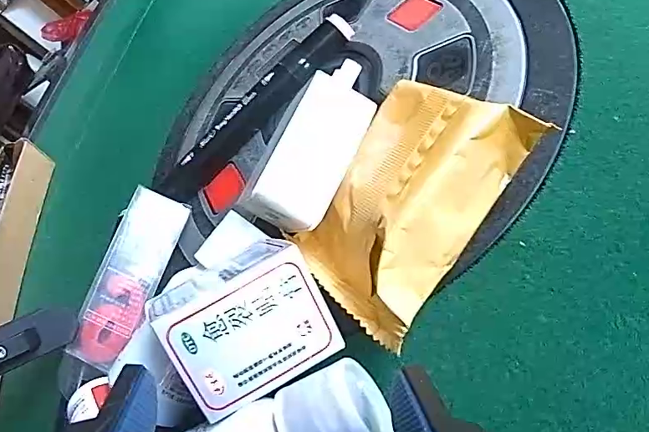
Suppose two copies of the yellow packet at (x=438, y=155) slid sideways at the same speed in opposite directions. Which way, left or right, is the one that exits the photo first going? Right.
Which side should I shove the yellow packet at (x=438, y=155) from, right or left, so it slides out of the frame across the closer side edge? Left.
